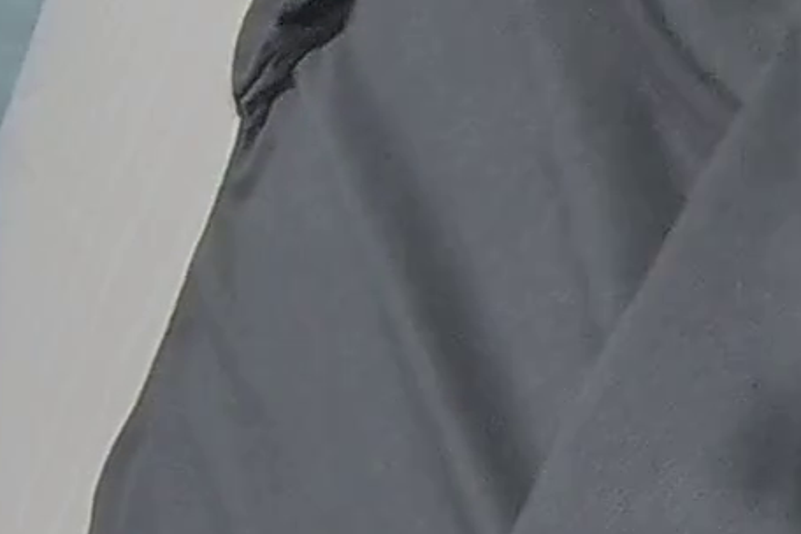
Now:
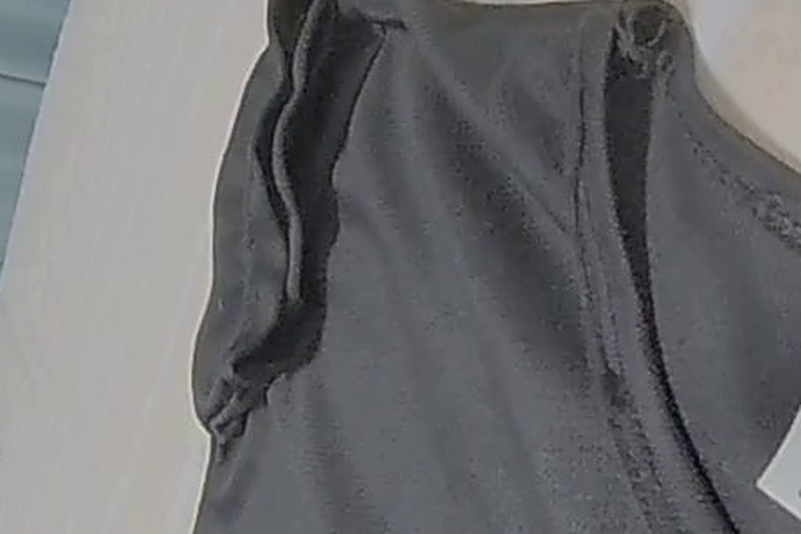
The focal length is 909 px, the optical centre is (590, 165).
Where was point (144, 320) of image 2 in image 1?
[171, 80]
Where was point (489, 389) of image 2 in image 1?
out of view
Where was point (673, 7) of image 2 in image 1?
out of view
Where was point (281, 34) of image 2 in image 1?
out of view
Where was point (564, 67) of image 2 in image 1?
out of view
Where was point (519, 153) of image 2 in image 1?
out of view
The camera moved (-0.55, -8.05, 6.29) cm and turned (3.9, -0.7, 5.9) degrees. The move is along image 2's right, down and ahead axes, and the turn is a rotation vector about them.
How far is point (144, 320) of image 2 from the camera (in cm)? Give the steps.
Match in image 1: (171, 80)
Lens distortion: too large to triangulate
Depth ≈ 49.9 cm
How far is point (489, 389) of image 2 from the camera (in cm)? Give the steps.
Match in image 1: out of view, so can't triangulate
Depth ≈ 20.2 cm
